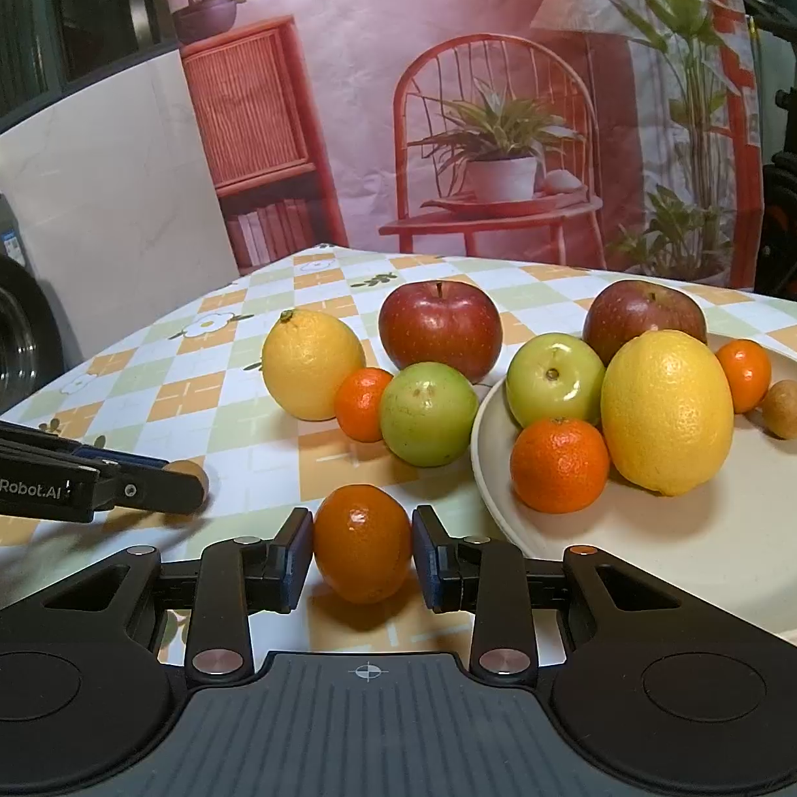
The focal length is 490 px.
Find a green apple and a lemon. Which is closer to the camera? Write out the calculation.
Green apple: pixel (428, 414), depth ≈ 19.5 cm
Lemon: pixel (311, 366), depth ≈ 24.0 cm
Comparison: 19.5 < 24.0
Closer: green apple
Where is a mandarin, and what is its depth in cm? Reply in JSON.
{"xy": [361, 543], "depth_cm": 13.4}
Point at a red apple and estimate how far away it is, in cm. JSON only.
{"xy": [439, 328], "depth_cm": 24.3}
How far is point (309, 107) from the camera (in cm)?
72.7
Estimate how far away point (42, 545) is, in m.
0.218
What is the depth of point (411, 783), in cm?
3.7
